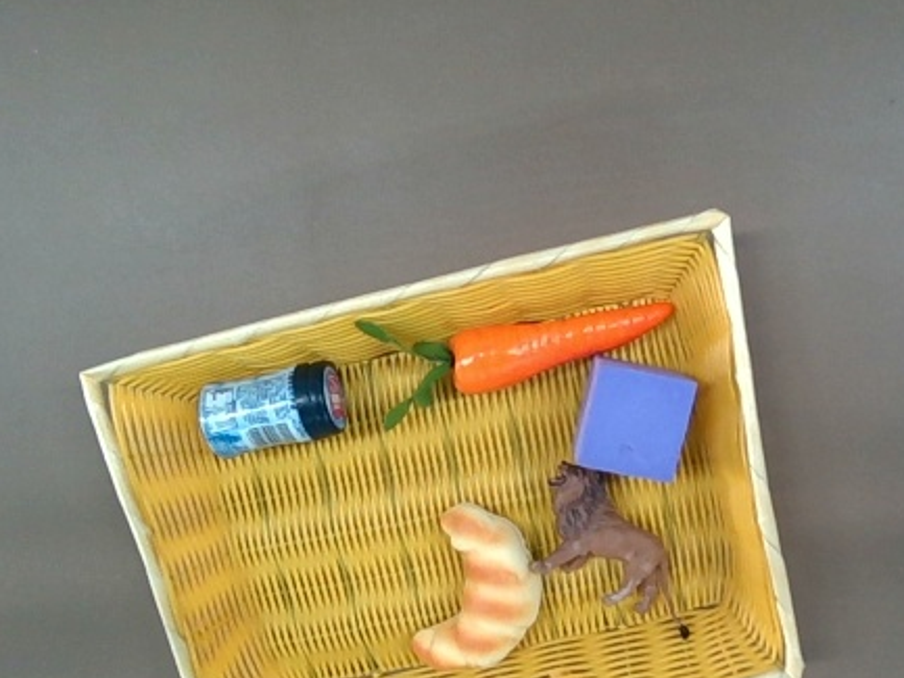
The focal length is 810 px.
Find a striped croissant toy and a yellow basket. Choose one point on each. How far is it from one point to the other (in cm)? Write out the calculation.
Striped croissant toy: at (502, 591), depth ≈ 51.9 cm
Yellow basket: at (301, 560), depth ≈ 55.5 cm
Offset in the image plane ≈ 14.2 cm
Depth offset = 55.5 − 51.9 = 3.6 cm
Distance = √(offset in the image plane² + depth offset²) = √(14.2² + 3.6²) = 14.6 cm
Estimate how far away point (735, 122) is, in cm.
50.5
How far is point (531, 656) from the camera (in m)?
0.555
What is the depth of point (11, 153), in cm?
51.5
